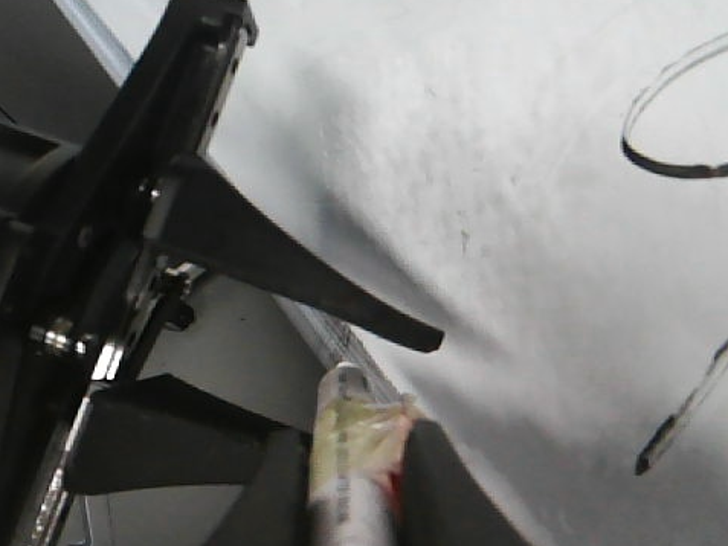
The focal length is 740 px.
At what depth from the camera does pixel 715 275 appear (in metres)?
0.176

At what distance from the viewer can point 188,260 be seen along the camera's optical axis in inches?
6.44

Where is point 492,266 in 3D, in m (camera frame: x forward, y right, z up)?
(0.227, 0.039, 0.002)

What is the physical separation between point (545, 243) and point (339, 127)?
9.6cm

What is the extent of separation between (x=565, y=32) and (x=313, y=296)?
0.313 ft

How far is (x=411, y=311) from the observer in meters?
0.258

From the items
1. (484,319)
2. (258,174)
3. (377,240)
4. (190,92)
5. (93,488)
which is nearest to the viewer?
(93,488)

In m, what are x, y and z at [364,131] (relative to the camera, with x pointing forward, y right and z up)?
(0.261, 0.000, 0.049)

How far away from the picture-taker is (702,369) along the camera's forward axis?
0.598ft

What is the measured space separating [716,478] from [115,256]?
0.155 m

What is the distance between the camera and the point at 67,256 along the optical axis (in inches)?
6.42

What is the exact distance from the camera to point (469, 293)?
0.773 feet

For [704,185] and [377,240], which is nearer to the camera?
[704,185]

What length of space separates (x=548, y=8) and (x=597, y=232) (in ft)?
0.196

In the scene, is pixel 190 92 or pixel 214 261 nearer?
pixel 214 261

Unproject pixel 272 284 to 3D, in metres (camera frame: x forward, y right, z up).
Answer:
(0.166, -0.020, -0.003)

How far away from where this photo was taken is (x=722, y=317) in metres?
0.177

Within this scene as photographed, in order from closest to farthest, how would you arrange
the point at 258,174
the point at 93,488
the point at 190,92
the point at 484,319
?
the point at 93,488 → the point at 190,92 → the point at 484,319 → the point at 258,174

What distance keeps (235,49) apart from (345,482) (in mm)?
123

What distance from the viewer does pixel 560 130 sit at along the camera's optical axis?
0.200 m

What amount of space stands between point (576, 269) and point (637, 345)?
2.5cm

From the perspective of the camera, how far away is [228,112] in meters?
0.331

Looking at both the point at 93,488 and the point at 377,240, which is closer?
the point at 93,488
